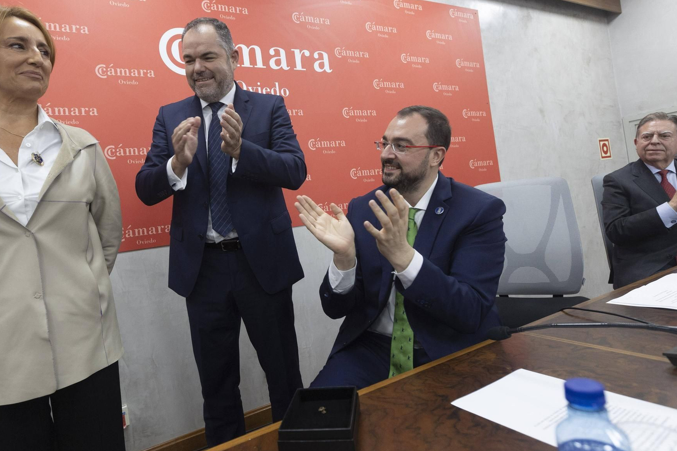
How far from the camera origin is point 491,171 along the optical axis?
402cm

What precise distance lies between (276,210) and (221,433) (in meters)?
0.96

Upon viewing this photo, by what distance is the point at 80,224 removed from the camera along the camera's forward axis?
1.31 meters

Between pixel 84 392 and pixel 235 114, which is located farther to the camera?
pixel 235 114

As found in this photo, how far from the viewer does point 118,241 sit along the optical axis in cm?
152

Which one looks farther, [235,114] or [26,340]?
[235,114]

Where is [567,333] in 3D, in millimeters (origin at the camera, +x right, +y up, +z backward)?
(541, -255, -1172)

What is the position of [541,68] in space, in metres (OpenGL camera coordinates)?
(1.94, 1.53, -4.54)

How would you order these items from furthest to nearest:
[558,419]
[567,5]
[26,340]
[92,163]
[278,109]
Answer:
[567,5]
[278,109]
[92,163]
[26,340]
[558,419]

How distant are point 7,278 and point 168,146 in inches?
36.0

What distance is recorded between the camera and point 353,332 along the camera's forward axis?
1.56 meters

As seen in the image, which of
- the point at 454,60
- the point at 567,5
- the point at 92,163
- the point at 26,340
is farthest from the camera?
the point at 567,5

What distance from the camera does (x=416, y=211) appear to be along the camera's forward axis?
1.70 m

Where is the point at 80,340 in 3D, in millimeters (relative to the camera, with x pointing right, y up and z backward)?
(-728, -323, -1240)

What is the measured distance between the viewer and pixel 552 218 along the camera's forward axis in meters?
2.24

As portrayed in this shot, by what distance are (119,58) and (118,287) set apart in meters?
1.21

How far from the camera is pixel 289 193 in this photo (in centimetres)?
280

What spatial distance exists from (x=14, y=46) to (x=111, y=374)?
106 centimetres

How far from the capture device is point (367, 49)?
3.29 m

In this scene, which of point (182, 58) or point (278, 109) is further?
point (182, 58)

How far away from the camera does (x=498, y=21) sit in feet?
13.8

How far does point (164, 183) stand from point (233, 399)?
96 centimetres

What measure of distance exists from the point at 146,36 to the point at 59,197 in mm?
1487
